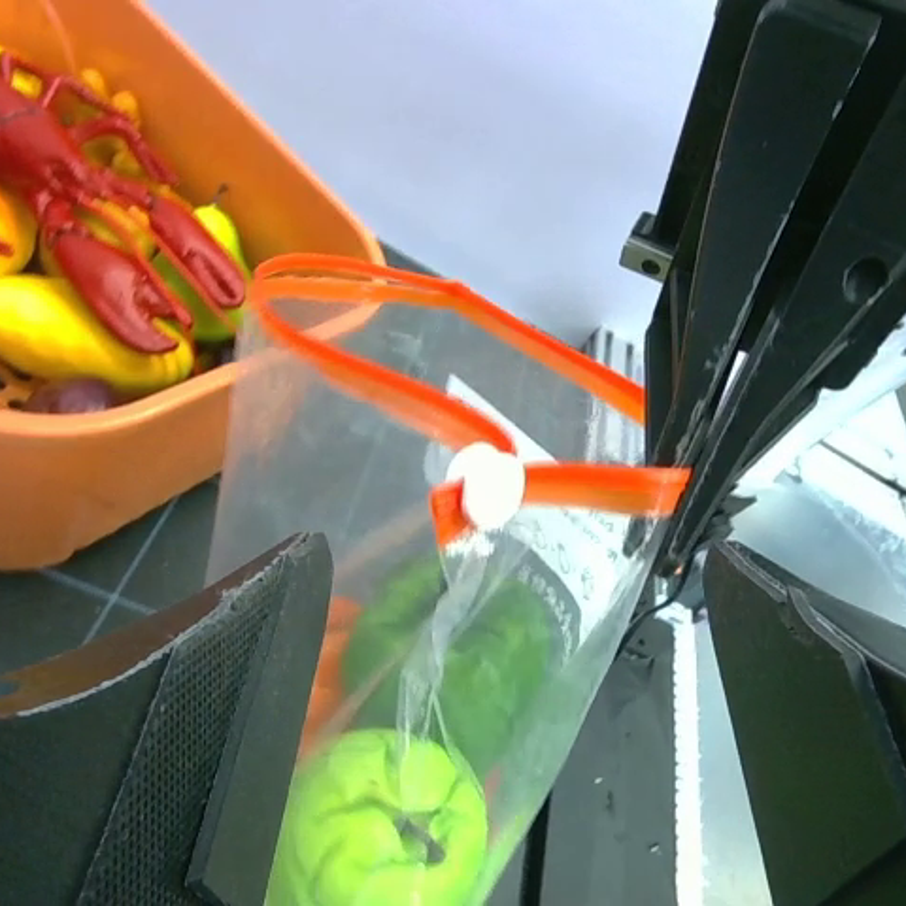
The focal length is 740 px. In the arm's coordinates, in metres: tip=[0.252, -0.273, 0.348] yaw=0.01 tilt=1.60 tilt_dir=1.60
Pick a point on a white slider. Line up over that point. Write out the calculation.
White slider: pixel (489, 472)
Going straight down, the gripper lands at: (193, 883)
Gap right in the picture ~ -0.004 m
Gap up in the picture ~ 0.023 m
Picture right, in the arm's axes = (cos(yaw), sin(yaw)) = (cos(0.01), sin(0.01)) = (1.000, 0.010)
Picture up, in the arm's axes = (-sin(yaw), cos(yaw)) = (-0.010, 1.000)
Move = gap right * picture right + gap up * picture up = -0.004 * (1.000, 0.010) + 0.023 * (-0.010, 1.000) = (-0.004, 0.023) m
New position = tip + move = (0.252, -0.273) + (-0.004, 0.023) = (0.248, -0.250) m
Distance to move = sqrt((-0.004)**2 + 0.023**2) = 0.023 m
Lined up before moving (within 0.02 m)? 0.023 >= 0.02, so no
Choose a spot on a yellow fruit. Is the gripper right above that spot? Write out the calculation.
Yellow fruit: pixel (29, 319)
Going straight down, the gripper lands at: (193, 883)
Gap right in the picture ~ -0.177 m
Gap up in the picture ~ 0.249 m
Picture right, in the arm's axes = (cos(yaw), sin(yaw)) = (cos(0.01), sin(0.01)) = (1.000, 0.010)
Picture up, in the arm's axes = (-sin(yaw), cos(yaw)) = (-0.010, 1.000)
Move = gap right * picture right + gap up * picture up = -0.177 * (1.000, 0.010) + 0.249 * (-0.010, 1.000) = (-0.179, 0.247) m
New position = tip + move = (0.252, -0.273) + (-0.179, 0.247) = (0.073, -0.026) m
Distance to move = sqrt((-0.179)**2 + 0.247**2) = 0.305 m
Lined up (within 0.02 m)? 0.305 >= 0.02, so no
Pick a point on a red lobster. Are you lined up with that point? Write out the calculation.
Red lobster: pixel (12, 140)
Going straight down, the gripper lands at: (193, 883)
Gap right in the picture ~ -0.220 m
Gap up in the picture ~ 0.327 m
Picture right, in the arm's axes = (cos(yaw), sin(yaw)) = (cos(0.01), sin(0.01)) = (1.000, 0.010)
Picture up, in the arm's axes = (-sin(yaw), cos(yaw)) = (-0.010, 1.000)
Move = gap right * picture right + gap up * picture up = -0.220 * (1.000, 0.010) + 0.327 * (-0.010, 1.000) = (-0.223, 0.325) m
New position = tip + move = (0.252, -0.273) + (-0.223, 0.325) = (0.029, 0.052) m
Distance to move = sqrt((-0.223)**2 + 0.325**2) = 0.394 m
Lined up (within 0.02 m)? 0.394 >= 0.02, so no
